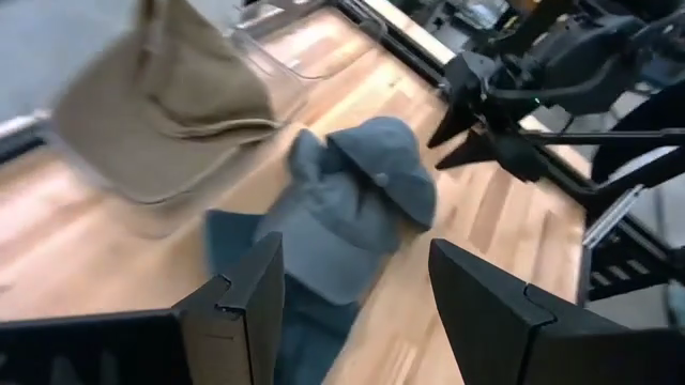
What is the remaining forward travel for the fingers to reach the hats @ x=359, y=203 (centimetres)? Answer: Approx. 33.1 centimetres.
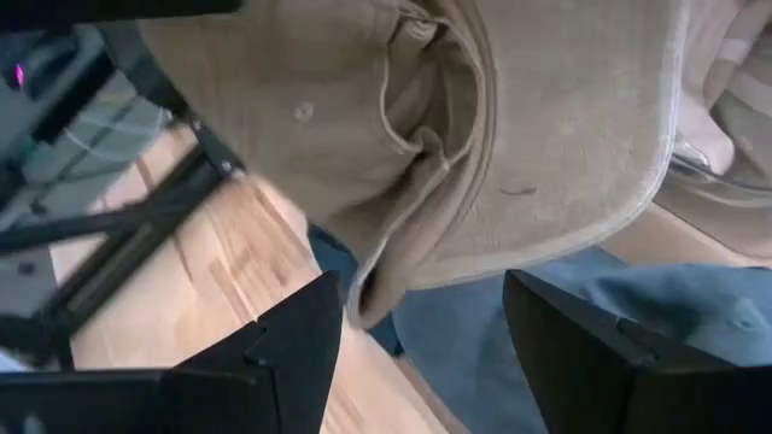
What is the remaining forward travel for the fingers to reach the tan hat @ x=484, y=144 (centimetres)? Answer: Approx. 7.4 centimetres.
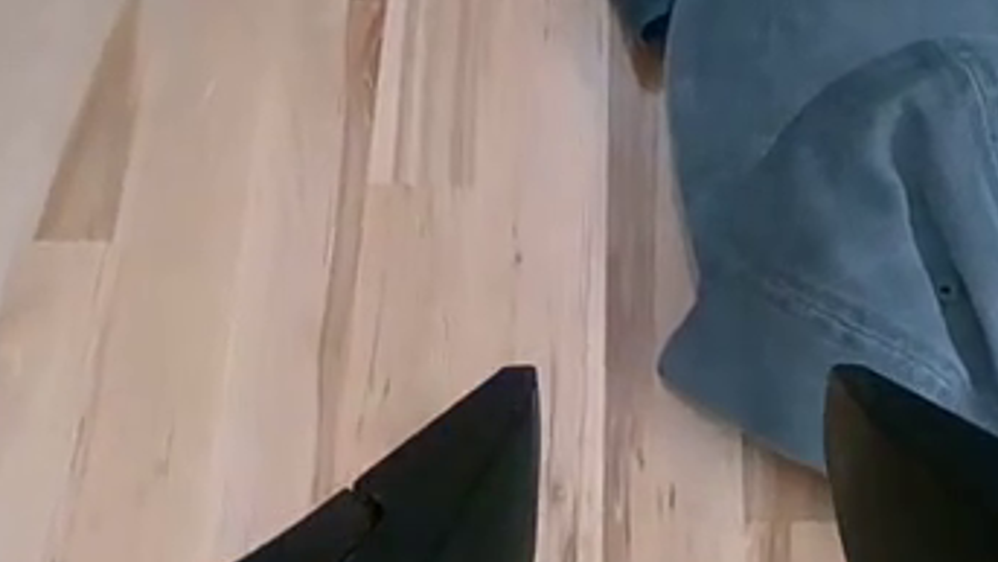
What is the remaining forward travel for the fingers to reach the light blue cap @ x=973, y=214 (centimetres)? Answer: Approx. 16.1 centimetres.
